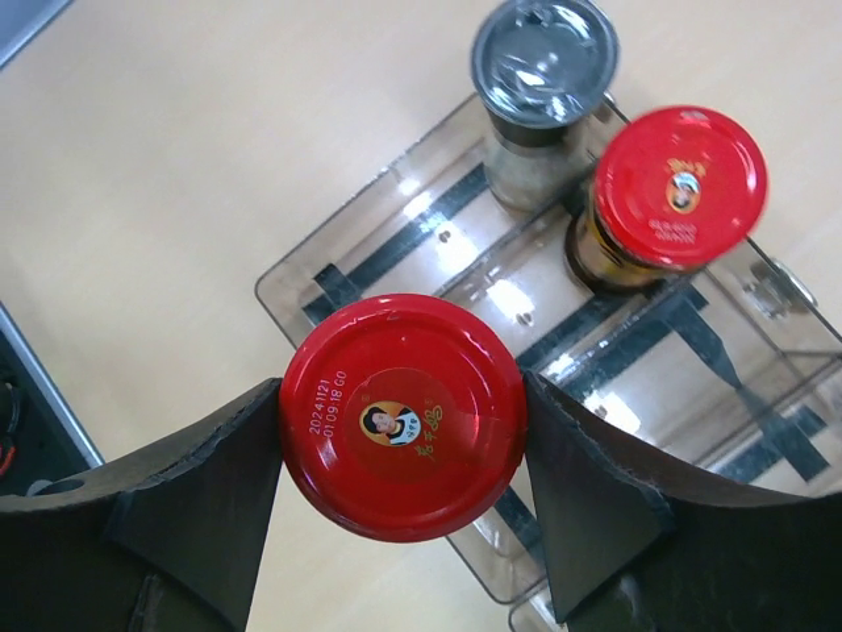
1. Sweeping your gaze from the left side of the picture, which of the jar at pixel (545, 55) or the red lid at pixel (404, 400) would you notice earlier?
the red lid
2. If the jar and the red lid exchange spots in this image, where does the jar sit relative to the red lid, left or right?
left
